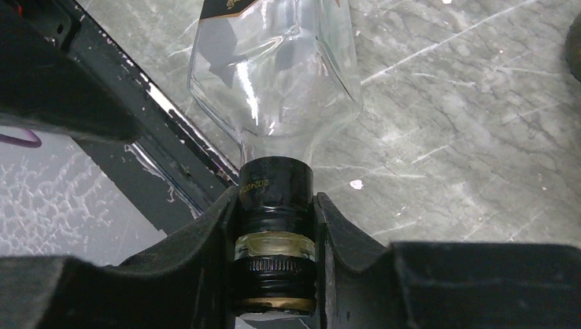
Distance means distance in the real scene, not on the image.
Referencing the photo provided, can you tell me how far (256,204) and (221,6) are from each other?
3.56 inches

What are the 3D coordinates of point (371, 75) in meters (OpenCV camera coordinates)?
(0.066, -0.073, 0.274)

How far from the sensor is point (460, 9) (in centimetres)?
24.6

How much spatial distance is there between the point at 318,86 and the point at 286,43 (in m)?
0.020

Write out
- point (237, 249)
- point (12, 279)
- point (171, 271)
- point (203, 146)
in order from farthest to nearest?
point (203, 146)
point (237, 249)
point (171, 271)
point (12, 279)

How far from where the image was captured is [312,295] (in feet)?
0.365

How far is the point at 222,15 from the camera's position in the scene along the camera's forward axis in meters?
0.144

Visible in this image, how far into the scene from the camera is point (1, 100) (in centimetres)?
10.2

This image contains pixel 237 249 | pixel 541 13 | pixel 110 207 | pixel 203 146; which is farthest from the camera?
pixel 110 207

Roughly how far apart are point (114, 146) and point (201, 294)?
33.1 cm

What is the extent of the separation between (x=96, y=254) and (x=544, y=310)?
46.0 cm

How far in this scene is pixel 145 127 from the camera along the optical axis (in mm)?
351

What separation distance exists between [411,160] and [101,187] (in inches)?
12.89

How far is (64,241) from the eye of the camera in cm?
41.7

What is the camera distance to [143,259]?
76 millimetres

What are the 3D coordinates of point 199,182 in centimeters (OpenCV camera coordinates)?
(-9.1, 1.8, 34.2)

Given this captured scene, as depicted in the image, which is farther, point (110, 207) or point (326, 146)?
point (110, 207)

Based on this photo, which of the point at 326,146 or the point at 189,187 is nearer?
the point at 326,146

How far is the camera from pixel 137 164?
14.06 inches

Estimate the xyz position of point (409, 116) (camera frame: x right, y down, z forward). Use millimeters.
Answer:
(96, -39, 272)

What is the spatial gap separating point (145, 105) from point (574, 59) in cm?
35.7

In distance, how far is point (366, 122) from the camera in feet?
0.931

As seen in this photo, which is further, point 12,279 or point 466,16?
point 466,16
